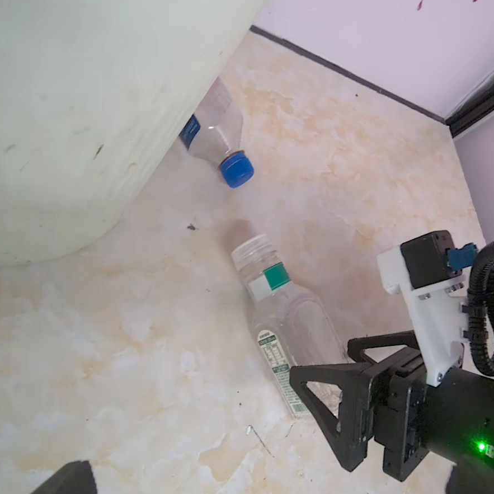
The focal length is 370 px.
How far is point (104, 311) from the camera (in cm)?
29.3
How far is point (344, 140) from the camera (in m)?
0.545
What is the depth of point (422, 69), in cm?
68.4
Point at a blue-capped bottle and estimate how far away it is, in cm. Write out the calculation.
Location: (208, 135)
Edges: (191, 154), (242, 124)
Size in pixels = sqrt((242 - 191)^2 + (154 - 124)^2) = 59 px
Physical size ≈ 5.7 cm
Depth = focal length * physical size / size in pixels = 370 * 5.7 / 59 = 35.7 cm
